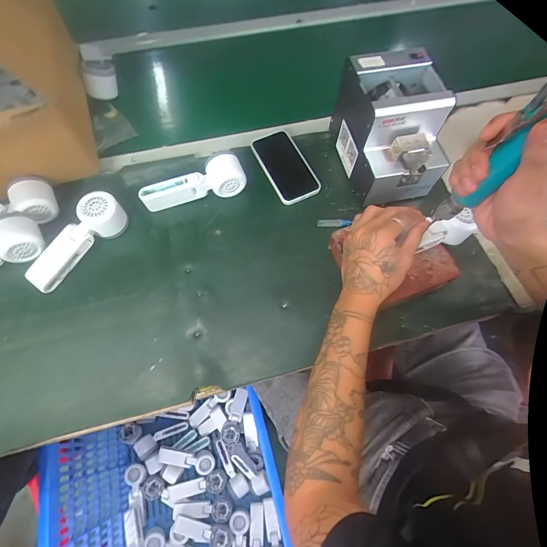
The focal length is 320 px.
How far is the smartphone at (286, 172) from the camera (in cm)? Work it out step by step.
Edge pixels: (267, 135), (304, 199)
Real size parallel to the image plane: about 13.2 cm
Apparent size = sqrt((304 - 267)^2 + (199 - 135)^2) = 74 px
Distance = focal length * real size / apparent size = 320 * 13.2 / 74 = 57.1 cm
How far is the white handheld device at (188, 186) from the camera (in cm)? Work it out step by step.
Edge pixels: (146, 209), (241, 165)
Real size parallel to the image plane: about 17.2 cm
Apparent size = sqrt((241 - 146)^2 + (209 - 165)^2) = 105 px
Distance = focal length * real size / apparent size = 320 * 17.2 / 105 = 52.4 cm
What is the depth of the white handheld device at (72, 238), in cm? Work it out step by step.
Edge pixels: (25, 278), (117, 201)
Real size parallel to the image plane: about 17.9 cm
Apparent size = sqrt((117 - 25)^2 + (278 - 201)^2) = 120 px
Distance = focal length * real size / apparent size = 320 * 17.9 / 120 = 47.7 cm
